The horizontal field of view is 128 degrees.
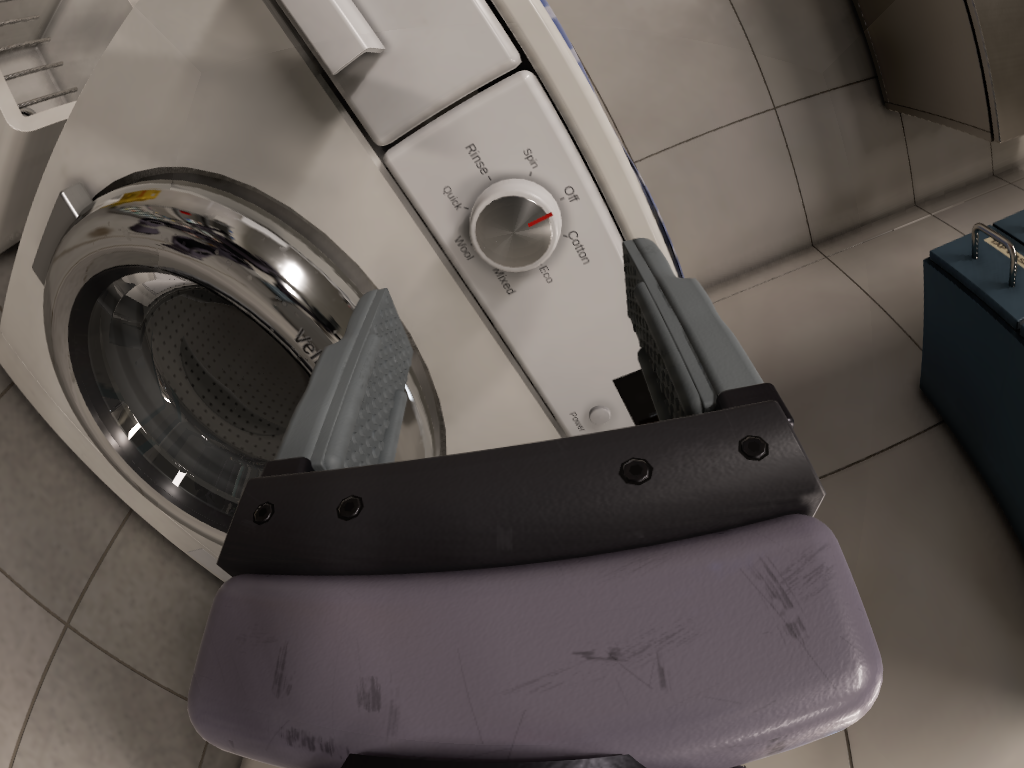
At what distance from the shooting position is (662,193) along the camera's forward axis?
0.77m

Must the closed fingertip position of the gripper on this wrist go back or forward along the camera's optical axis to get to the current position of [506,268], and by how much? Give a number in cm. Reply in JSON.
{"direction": "forward", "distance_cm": 10.1}

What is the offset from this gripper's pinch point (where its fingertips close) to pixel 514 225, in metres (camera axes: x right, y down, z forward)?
(0.002, -0.056, 0.084)

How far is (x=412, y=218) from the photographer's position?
0.855 ft

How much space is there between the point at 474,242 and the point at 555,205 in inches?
1.92

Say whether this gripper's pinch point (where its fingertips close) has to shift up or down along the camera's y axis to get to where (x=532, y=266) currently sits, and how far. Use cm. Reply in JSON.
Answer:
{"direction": "up", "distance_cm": 3.7}

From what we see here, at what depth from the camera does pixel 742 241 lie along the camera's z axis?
803 millimetres

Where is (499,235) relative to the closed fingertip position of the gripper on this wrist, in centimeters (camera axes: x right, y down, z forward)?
(-0.6, -5.1, 8.8)

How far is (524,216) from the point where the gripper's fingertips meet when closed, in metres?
0.10

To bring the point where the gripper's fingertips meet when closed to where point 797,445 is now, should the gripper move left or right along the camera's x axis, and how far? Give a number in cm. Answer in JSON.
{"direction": "right", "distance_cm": 4.2}

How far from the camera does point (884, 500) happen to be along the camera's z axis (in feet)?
1.28

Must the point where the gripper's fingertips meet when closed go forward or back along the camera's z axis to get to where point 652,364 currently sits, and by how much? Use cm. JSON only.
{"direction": "back", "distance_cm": 2.9}

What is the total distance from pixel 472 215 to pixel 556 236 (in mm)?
46

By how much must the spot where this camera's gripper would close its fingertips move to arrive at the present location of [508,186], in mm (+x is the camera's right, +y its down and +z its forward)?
(-1, -75, 76)

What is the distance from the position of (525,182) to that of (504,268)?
0.05 metres

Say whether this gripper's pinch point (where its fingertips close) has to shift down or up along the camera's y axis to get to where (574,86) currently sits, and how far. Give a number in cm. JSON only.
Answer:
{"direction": "up", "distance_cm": 12.7}

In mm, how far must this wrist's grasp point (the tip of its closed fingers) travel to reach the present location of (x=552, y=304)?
139

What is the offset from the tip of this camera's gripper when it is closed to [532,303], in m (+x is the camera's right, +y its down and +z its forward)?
(0.014, -0.022, 0.135)

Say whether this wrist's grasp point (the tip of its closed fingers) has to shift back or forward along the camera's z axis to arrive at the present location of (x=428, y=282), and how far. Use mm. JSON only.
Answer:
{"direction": "forward", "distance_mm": 136}

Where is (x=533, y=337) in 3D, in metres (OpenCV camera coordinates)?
(0.014, -0.031, 0.301)
